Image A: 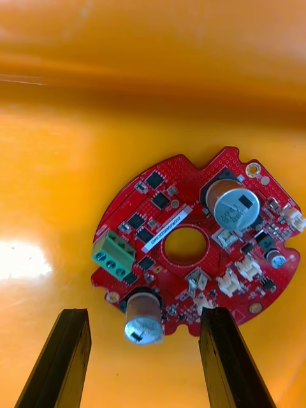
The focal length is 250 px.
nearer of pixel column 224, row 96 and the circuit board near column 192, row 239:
pixel column 224, row 96
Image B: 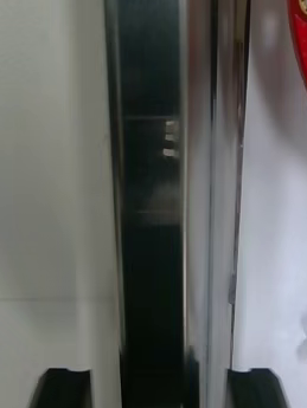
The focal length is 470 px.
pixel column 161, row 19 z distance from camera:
60 mm
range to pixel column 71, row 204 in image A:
102 mm
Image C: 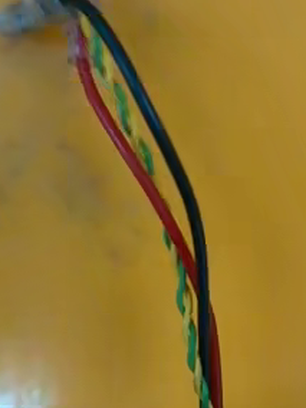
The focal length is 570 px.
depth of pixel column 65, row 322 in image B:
118 mm
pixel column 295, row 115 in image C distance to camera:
104 mm
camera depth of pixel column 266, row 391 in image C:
123 mm
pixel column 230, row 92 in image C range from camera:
104 mm
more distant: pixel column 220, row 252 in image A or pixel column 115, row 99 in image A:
pixel column 220, row 252 in image A
